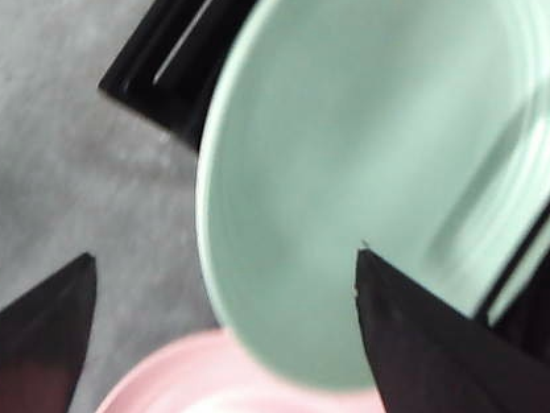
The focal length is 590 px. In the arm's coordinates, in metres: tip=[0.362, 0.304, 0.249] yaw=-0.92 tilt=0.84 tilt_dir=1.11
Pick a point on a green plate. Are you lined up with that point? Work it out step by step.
Green plate: pixel (413, 90)
Going straight down, the gripper lands at: (406, 324)
Gap right in the image: about 0.027 m
Gap up in the image: about 0.084 m
Image right, in the arm's axes = (cos(yaw), sin(yaw)) = (cos(-0.92), sin(-0.92)) = (0.606, -0.796)
Image up, in the arm's axes = (-sin(yaw), cos(yaw)) = (0.796, 0.606)
Move = gap right * image right + gap up * image up = 0.027 * (0.606, -0.796) + 0.084 * (0.796, 0.606) = (0.083, 0.029) m
New position = tip + move = (0.362, 0.304) + (0.083, 0.029) = (0.445, 0.333) m
Distance to move = sqrt(0.083^2 + 0.029^2) = 0.088 m
Lined up (within 0.02 m)? 0.088 >= 0.02, so no
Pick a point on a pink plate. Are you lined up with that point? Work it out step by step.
Pink plate: pixel (199, 393)
Going straight down, the gripper lands at: (406, 324)
Gap right in the image: about -0.113 m
Gap up in the image: about -0.036 m
Image right, in the arm's axes = (cos(yaw), sin(yaw)) = (cos(-0.92), sin(-0.92)) = (0.606, -0.796)
Image up, in the arm's axes = (-sin(yaw), cos(yaw)) = (0.796, 0.606)
Move = gap right * image right + gap up * image up = -0.113 * (0.606, -0.796) + (-0.036) * (0.796, 0.606) = (-0.097, 0.068) m
New position = tip + move = (0.362, 0.304) + (-0.097, 0.068) = (0.265, 0.372) m
Distance to move = sqrt((-0.097)^2 + 0.068^2) = 0.118 m
Lined up (within 0.02 m)? 0.118 >= 0.02, so no
